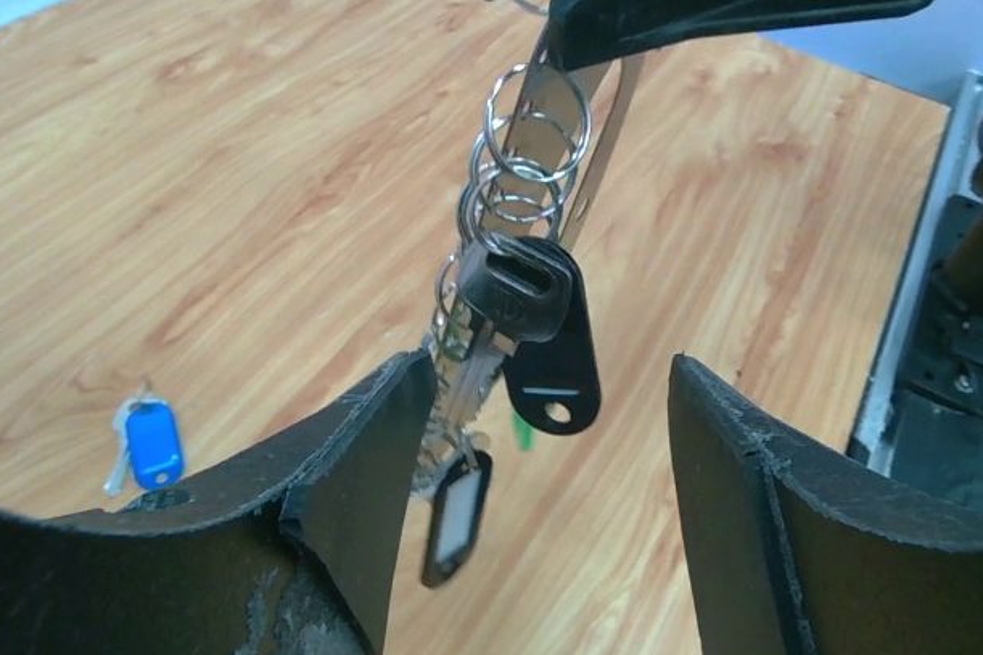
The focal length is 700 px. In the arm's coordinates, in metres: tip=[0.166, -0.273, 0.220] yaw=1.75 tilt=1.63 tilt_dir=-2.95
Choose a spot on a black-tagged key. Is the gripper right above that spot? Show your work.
Black-tagged key: at (568, 387)
Where the gripper would land: (543, 369)
Error right in the picture ≈ 0.005 m
Error up in the picture ≈ -0.001 m
Picture right, in the arm's axes = (cos(yaw), sin(yaw)) = (cos(1.75), sin(1.75)) = (-0.178, 0.984)
Picture up, in the arm's axes = (-sin(yaw), cos(yaw)) = (-0.984, -0.178)
Move = error right × picture right + error up × picture up = 0.005 × (-0.178, 0.984) + (-0.001) × (-0.984, -0.178) = (0.000, 0.005) m
Goal = tip + move = (0.166, -0.273) + (0.000, 0.005) = (0.166, -0.268) m
Length of the move = √(0.000² + 0.005²) = 0.005 m
Lined up (within 0.02 m)? 0.005 < 0.02, so yes
